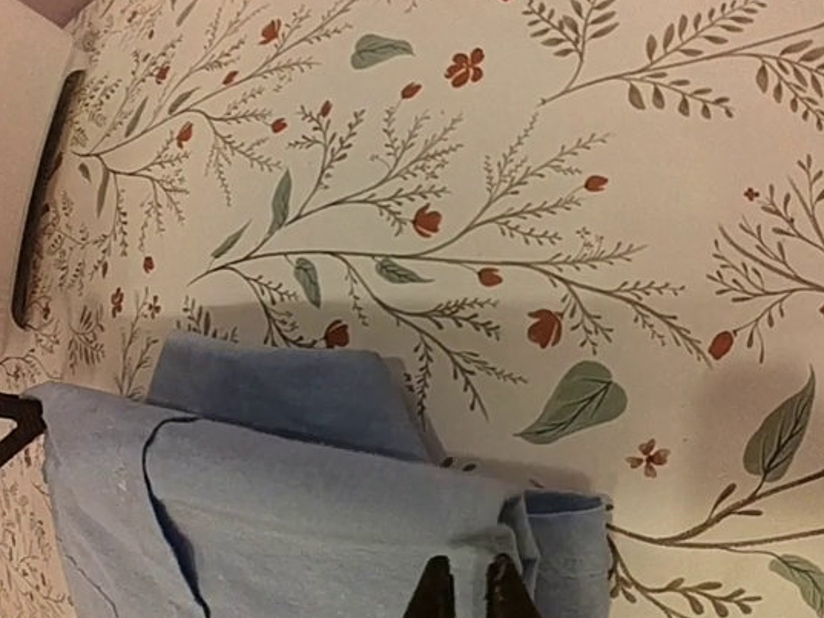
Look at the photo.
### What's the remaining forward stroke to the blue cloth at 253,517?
Looks like 0.043 m.

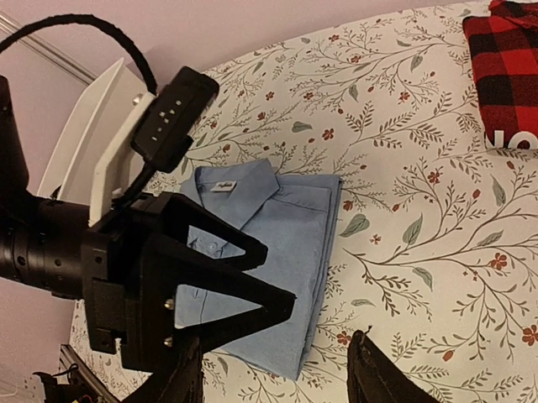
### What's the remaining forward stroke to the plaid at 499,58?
Looks like 0.186 m.

